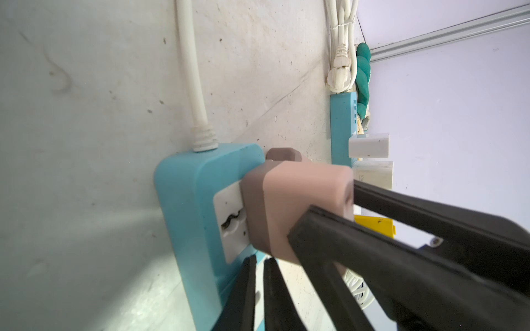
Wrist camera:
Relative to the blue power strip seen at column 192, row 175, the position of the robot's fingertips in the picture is lower.
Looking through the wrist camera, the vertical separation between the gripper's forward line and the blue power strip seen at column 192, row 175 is 51mm up.
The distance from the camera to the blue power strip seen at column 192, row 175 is 72mm.
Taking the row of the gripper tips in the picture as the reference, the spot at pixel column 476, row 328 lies below it.
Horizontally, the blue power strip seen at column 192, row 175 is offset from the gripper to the left.
